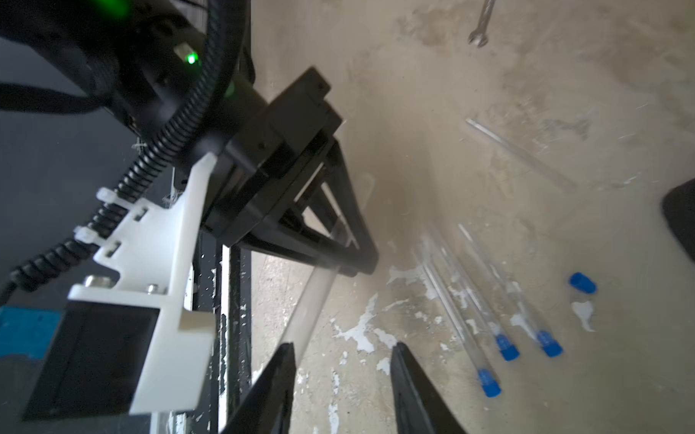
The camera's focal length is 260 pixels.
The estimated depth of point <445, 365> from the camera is 0.287 m.
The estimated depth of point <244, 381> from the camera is 0.301 m.
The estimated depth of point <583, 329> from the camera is 0.287 m.
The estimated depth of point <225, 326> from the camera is 0.314 m.
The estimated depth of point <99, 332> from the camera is 0.080 m.
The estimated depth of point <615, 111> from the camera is 0.352 m.
